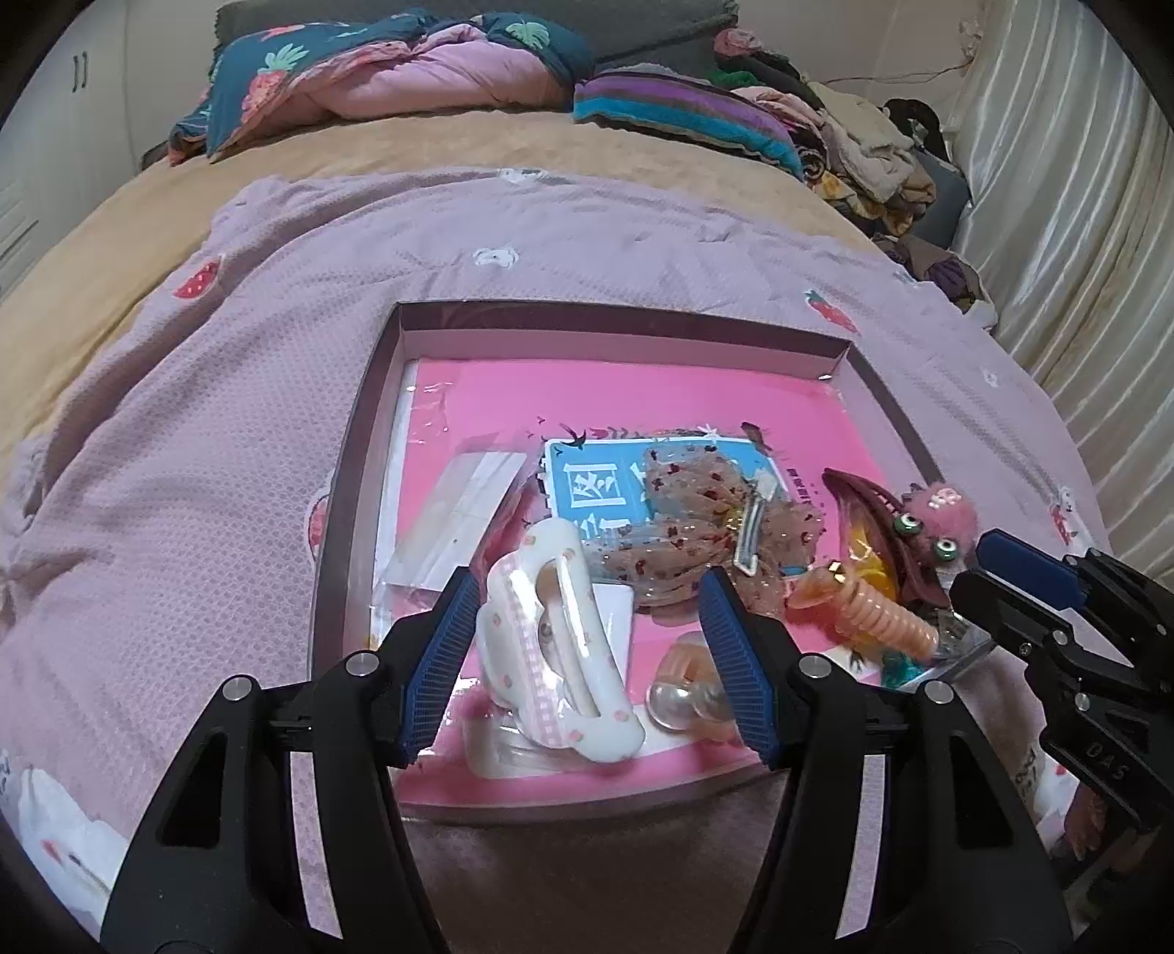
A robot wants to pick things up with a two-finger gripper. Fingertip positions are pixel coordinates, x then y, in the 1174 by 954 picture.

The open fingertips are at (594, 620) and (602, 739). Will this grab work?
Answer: No

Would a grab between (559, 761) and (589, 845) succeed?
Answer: Yes

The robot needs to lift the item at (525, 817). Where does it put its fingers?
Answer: [[591, 763], [602, 840]]

